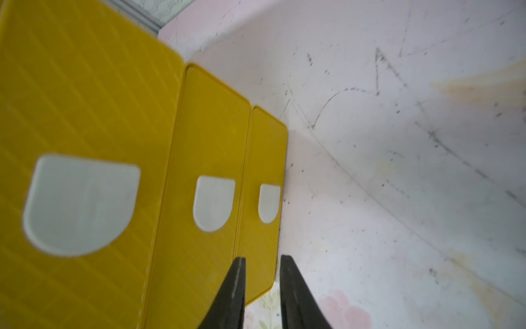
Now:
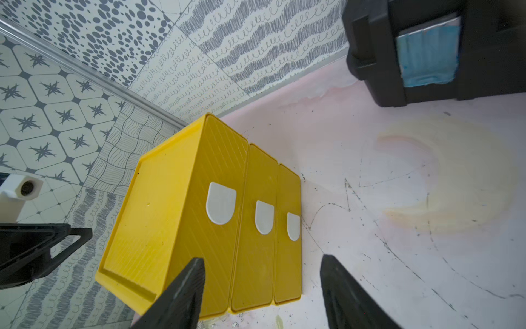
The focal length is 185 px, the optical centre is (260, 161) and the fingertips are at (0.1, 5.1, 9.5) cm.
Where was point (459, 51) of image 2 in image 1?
out of view
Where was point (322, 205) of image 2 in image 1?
[334, 94]
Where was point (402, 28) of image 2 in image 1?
out of view
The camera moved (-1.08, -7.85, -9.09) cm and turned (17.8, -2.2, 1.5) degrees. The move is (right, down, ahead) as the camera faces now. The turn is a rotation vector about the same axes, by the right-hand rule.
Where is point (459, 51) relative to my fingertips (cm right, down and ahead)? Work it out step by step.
In image 1: out of view, so can't triangulate
Depth ≈ 17.4 cm
Right of the camera ≈ 18.9 cm
Down from the camera ≈ -9.7 cm
Offset = (right, down, depth) − fingertips = (18.9, -9.7, 17.4) − (0.1, 5.1, 9.5) = (18.8, -14.8, 7.9) cm
Would closing now pinch that exact spot? no
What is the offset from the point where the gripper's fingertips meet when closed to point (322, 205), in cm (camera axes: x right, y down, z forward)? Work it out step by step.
In image 1: (334, 94)
Lens distortion: small, but non-square pixels can throw off triangulation
Depth ≈ 31.7 cm
Right of the camera ≈ 10.6 cm
Down from the camera ≈ 7.2 cm
Offset = (right, down, depth) − fingertips = (10.6, 7.2, 31.7) − (0.1, 5.1, 9.5) = (10.5, 2.1, 22.2) cm
Would closing now pinch that exact spot? no
